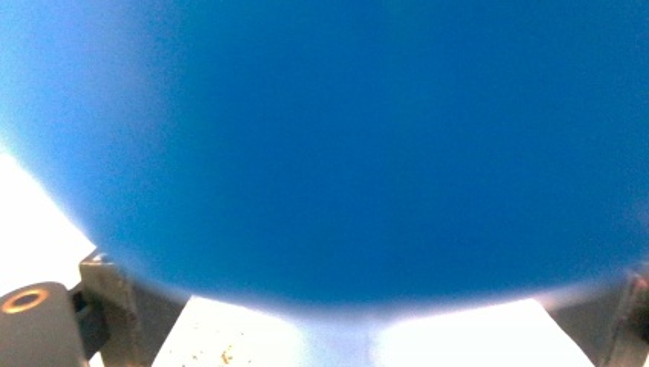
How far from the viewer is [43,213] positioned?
0.21m

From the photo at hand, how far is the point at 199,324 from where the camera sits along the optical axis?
0.499 feet

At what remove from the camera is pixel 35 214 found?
21.3 cm

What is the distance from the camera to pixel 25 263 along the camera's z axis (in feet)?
0.61

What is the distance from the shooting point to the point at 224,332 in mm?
151

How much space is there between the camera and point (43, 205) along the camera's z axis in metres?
0.22

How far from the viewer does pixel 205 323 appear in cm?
15.2
